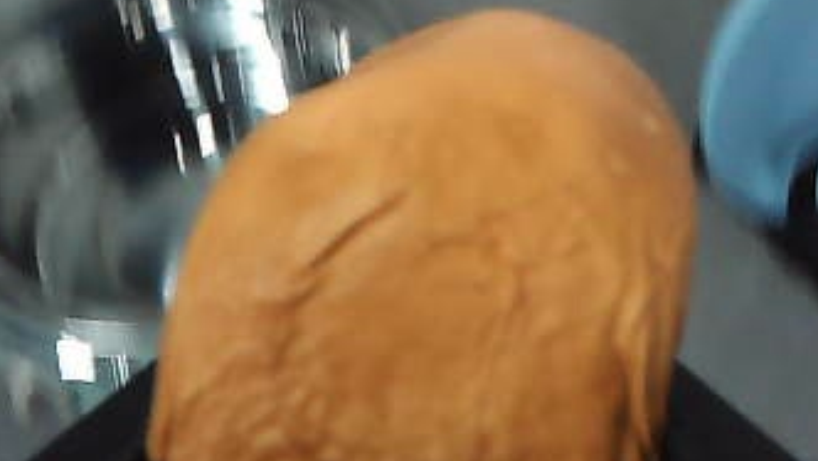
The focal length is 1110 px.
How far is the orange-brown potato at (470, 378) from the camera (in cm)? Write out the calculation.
Physical span ≈ 4.2 cm
Edge pixels: (162, 331), (664, 409)
Span in the image = sqrt((664 - 162)^2 + (409 - 331)^2) = 508 px
Depth = focal length * physical span / span in the image = 1110 * 4.2 / 508 = 9.2 cm
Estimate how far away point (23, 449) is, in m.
0.59
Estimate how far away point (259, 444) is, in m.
0.09
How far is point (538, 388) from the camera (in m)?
0.09
